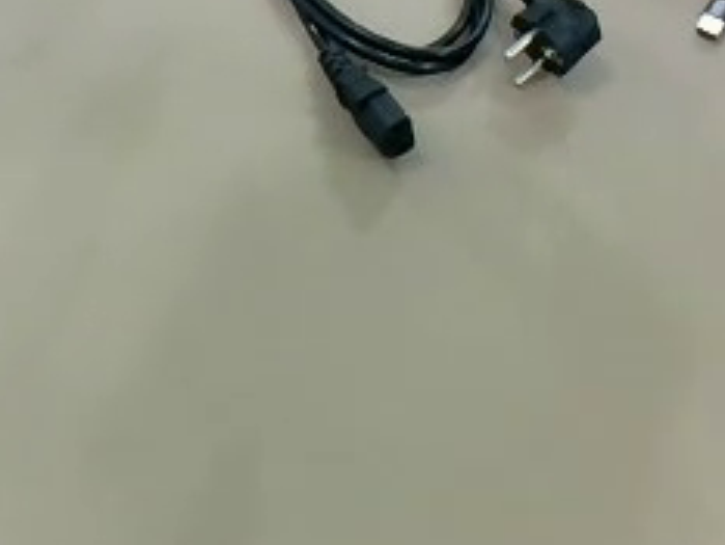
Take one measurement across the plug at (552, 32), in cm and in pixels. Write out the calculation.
Real size: about 4.1 cm
Endpoints: (511, 27), (598, 39)
Apparent size = sqrt((598 - 511)^2 + (39 - 27)^2) = 88 px
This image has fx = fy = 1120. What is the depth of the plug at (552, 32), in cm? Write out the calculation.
Distance = focal length * real size / apparent size = 1120 * 4.1 / 88 = 52.2 cm
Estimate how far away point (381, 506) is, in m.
0.414
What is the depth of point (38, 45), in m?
0.501
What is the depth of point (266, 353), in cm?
43.9
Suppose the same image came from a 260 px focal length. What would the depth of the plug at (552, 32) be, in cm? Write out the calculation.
Distance = focal length * real size / apparent size = 260 * 4.1 / 88 = 12.1 cm
